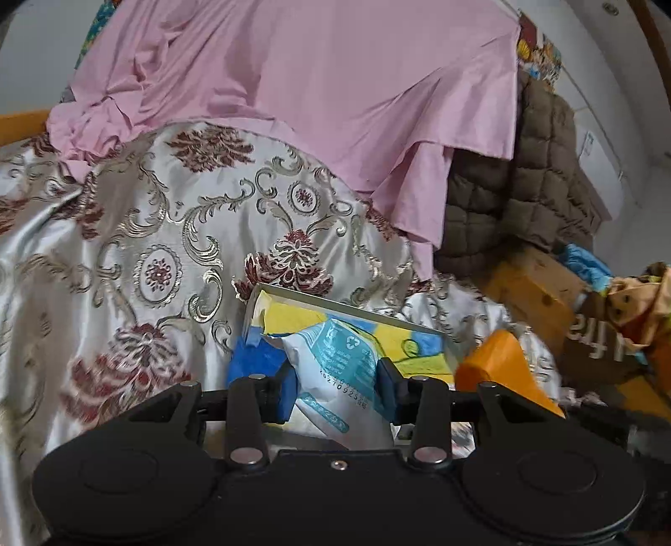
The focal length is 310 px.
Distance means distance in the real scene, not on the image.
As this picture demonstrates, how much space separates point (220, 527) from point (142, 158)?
55.0cm

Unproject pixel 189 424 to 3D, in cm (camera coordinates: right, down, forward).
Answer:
(-3.9, 3.5, 7.1)

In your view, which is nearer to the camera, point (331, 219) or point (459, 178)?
point (331, 219)

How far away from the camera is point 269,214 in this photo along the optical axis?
0.489m

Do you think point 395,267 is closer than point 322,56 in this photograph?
Yes

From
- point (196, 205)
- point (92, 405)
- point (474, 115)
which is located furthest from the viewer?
point (474, 115)

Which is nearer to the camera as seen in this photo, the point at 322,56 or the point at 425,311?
the point at 425,311

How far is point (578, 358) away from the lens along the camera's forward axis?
46.7 centimetres

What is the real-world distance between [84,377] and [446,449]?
30.4cm

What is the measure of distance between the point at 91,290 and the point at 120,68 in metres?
0.757

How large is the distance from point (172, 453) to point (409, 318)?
53.6 centimetres

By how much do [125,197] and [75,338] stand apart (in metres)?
0.236

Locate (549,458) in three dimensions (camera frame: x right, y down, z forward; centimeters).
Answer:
(4.6, 3.7, 5.0)

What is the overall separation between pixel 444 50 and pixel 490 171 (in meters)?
0.542

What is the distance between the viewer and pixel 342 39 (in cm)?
72.0

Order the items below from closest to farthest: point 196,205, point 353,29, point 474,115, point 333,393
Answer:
point 333,393, point 196,205, point 474,115, point 353,29

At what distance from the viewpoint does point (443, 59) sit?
2.702ft

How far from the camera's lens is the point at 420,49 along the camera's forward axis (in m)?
0.792

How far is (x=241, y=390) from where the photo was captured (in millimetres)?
91

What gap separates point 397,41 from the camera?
76.5 centimetres

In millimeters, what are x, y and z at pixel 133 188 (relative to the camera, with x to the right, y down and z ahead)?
(-307, -151, 376)

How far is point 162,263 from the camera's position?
1.171 ft

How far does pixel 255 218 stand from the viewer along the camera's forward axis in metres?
0.470
